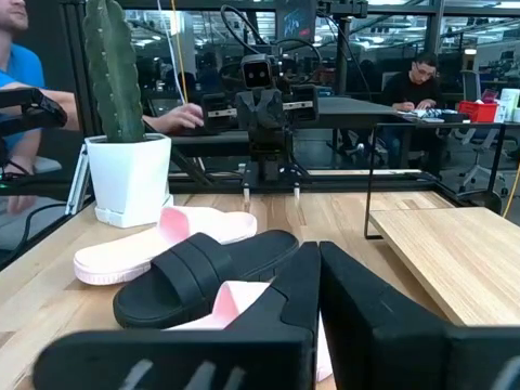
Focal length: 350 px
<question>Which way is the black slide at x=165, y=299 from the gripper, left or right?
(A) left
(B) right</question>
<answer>A</answer>
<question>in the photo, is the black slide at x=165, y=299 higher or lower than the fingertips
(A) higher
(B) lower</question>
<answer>B</answer>
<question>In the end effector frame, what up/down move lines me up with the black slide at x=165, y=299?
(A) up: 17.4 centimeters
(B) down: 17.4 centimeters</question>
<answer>B</answer>
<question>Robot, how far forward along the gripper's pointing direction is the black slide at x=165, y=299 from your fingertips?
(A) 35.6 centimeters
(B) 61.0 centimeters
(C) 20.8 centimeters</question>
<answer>C</answer>
